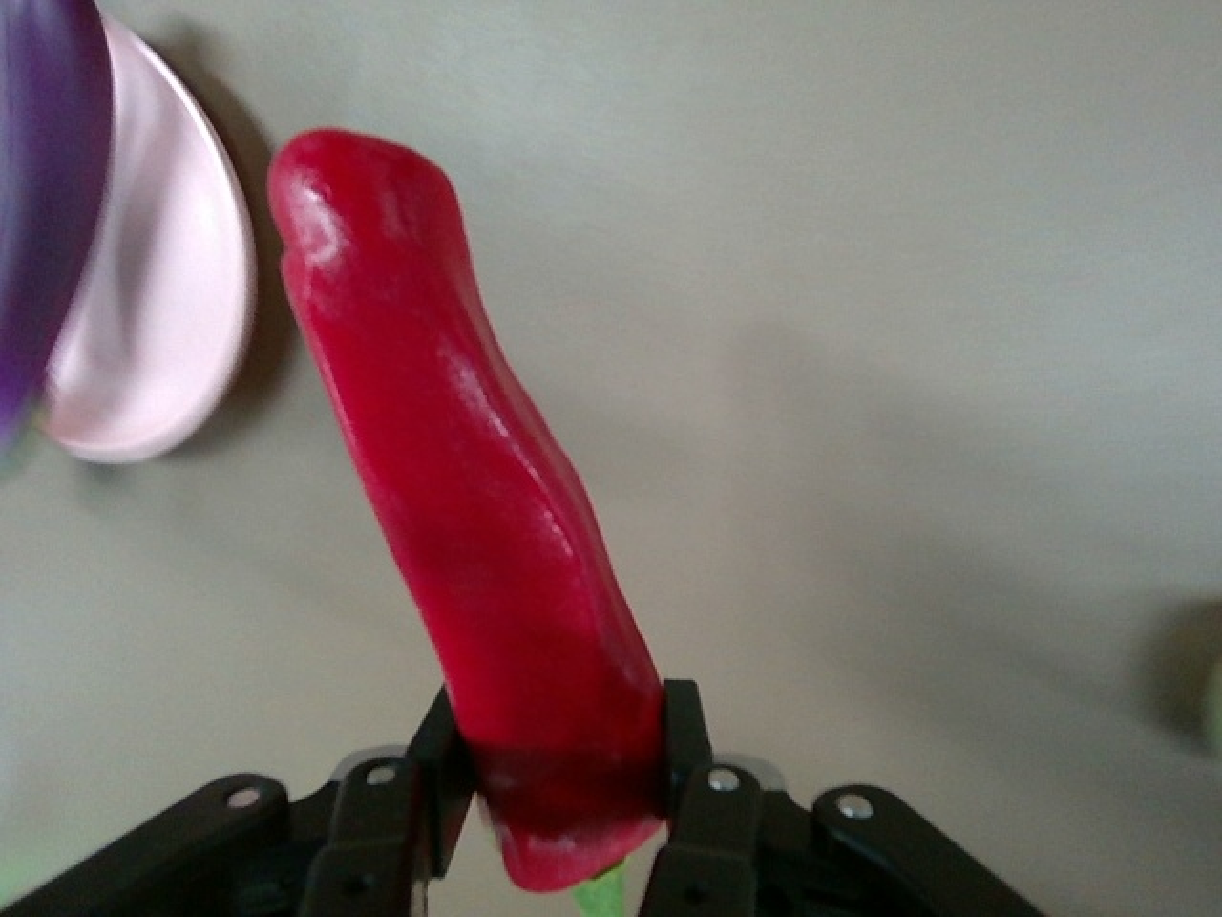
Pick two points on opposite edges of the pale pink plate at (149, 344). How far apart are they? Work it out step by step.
True span ≈ 16.8 cm
Edge pixels: (131, 461), (191, 97)
Apparent span = √((191 − 131)² + (461 − 97)²) = 369 px
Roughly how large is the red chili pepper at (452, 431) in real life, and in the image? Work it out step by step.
True span ≈ 12.9 cm
Edge pixels: (337, 130), (616, 860)
Apparent span = √((616 − 337)² + (860 − 130)²) = 781 px
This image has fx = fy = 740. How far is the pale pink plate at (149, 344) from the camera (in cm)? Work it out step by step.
Depth = focal length × true span ÷ apparent span = 740 × 16.8 ÷ 369 = 33.7 cm
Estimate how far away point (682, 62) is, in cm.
26.7
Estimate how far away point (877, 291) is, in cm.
26.8
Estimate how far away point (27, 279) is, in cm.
30.8
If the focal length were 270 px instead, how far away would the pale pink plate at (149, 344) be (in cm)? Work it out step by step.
Depth = focal length × true span ÷ apparent span = 270 × 16.8 ÷ 369 = 12.3 cm
